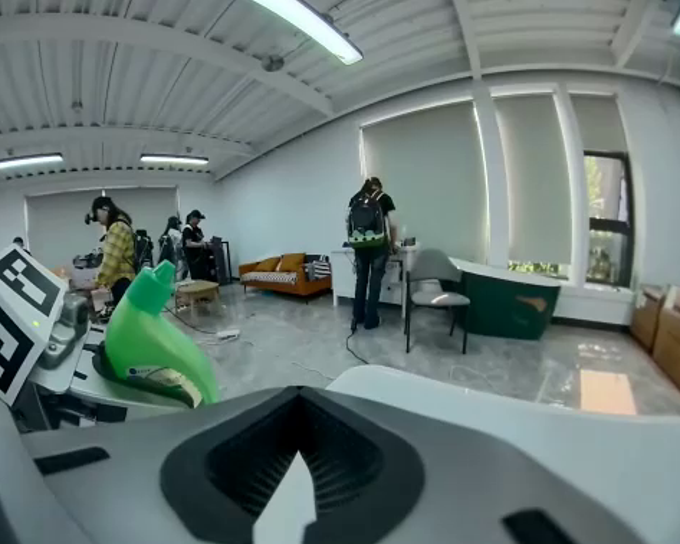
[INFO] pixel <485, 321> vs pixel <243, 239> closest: Pixel <485, 321>
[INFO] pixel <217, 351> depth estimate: 5.5 feet
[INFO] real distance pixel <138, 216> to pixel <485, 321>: 20.1 feet
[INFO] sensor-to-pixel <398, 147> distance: 8.9 feet
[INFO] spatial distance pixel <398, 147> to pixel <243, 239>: 12.1 feet
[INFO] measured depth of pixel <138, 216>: 11.4 feet
